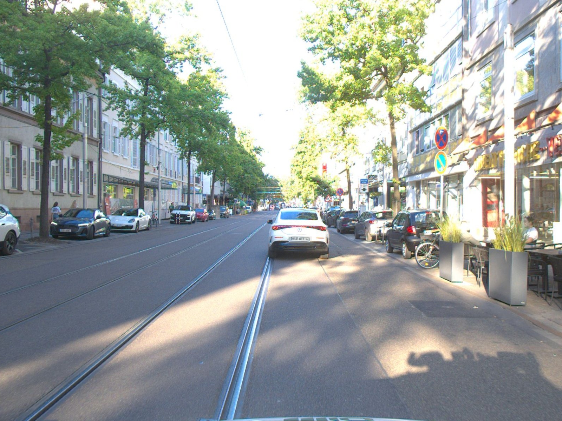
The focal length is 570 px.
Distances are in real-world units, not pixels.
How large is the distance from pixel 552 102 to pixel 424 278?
8.92m

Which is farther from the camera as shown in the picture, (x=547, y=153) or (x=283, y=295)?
(x=547, y=153)

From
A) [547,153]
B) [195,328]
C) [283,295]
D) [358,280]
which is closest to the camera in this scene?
[195,328]

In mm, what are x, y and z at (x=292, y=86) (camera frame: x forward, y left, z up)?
(39530, -822, 8233)

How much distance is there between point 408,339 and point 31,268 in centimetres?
1035

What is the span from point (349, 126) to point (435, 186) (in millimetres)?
9815

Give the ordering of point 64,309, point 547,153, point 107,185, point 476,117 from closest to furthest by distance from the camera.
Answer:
1. point 64,309
2. point 547,153
3. point 476,117
4. point 107,185

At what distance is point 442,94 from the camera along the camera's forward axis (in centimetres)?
3077

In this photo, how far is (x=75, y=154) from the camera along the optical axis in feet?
129

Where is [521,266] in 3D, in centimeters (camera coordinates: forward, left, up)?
(883, -379, -83)

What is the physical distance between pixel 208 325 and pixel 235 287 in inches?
138

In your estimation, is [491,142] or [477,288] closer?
[477,288]

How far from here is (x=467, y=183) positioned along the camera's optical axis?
87.4 feet

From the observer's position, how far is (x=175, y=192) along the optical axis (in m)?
75.5

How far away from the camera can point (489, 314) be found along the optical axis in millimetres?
8321

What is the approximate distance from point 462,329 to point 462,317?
96cm

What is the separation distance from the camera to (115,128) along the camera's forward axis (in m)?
49.2

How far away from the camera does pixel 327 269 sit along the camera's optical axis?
14.0m

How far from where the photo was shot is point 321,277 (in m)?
12.3

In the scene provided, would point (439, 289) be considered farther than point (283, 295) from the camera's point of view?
Yes

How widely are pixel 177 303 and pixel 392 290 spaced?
161 inches

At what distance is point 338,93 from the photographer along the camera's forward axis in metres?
23.5

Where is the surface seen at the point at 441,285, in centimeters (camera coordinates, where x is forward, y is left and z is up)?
(1142, -326, -146)
